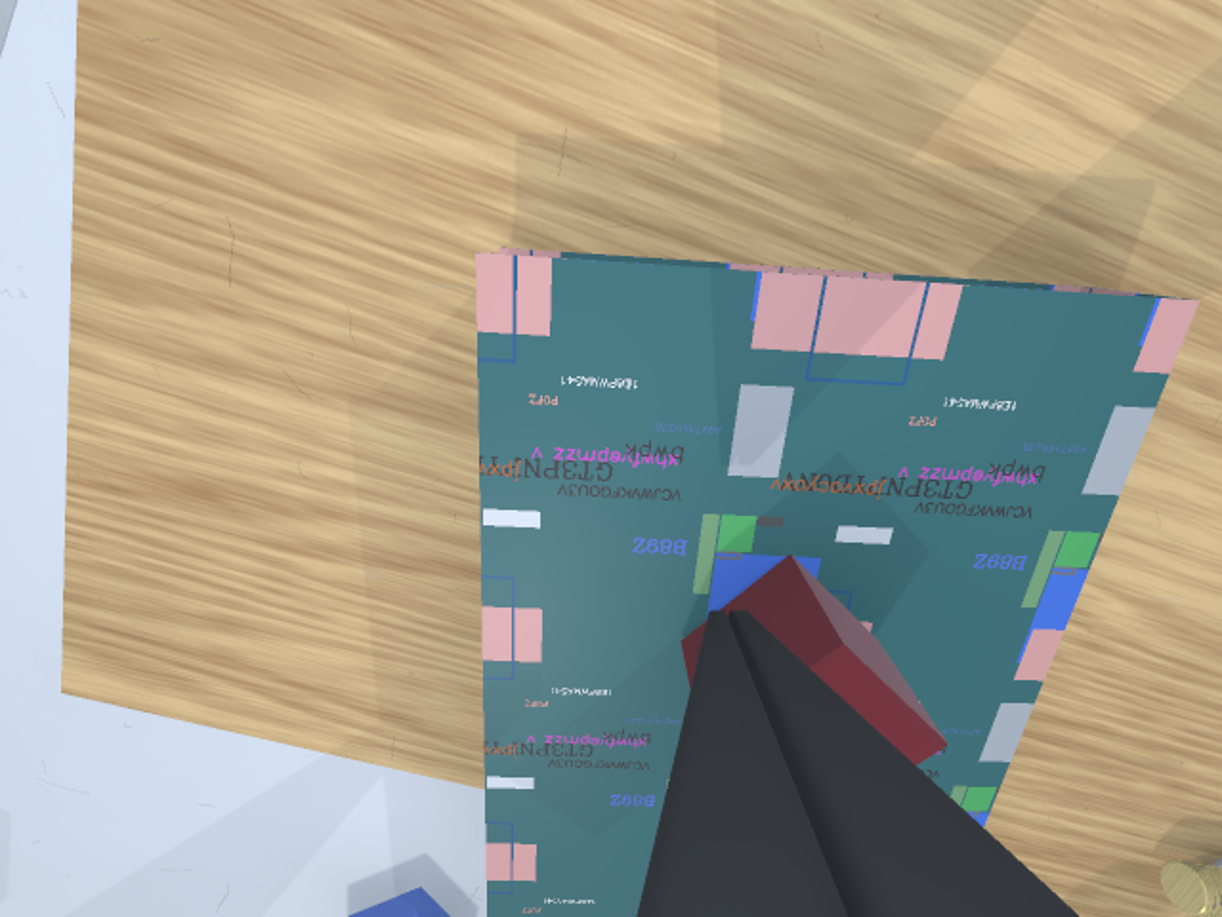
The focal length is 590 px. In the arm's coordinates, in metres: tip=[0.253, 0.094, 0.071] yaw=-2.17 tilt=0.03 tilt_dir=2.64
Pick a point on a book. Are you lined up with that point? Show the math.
Book: at (749, 465)
Spot straight below the gripper: (699, 543)
Gap right in the image ≈ 0.009 m
Gap up in the image ≈ 0.017 m
Image right, in the arm's axes = (cos(yaw), sin(yaw)) = (cos(-2.17), sin(-2.17)) = (-0.564, -0.826)
Image up, in the arm's axes = (-sin(yaw), cos(yaw)) = (0.826, -0.564)
Move = gap right × image right + gap up × image up = 0.009 × (-0.564, -0.826) + 0.017 × (0.826, -0.564) = (0.009, -0.017) m
New position = tip + move = (0.253, 0.094) + (0.009, -0.017) = (0.262, 0.077) m
Length of the move = √(0.009² + (-0.017)²) = 0.019 m
Lined up (within 0.02 m)? 0.019 < 0.02, so yes
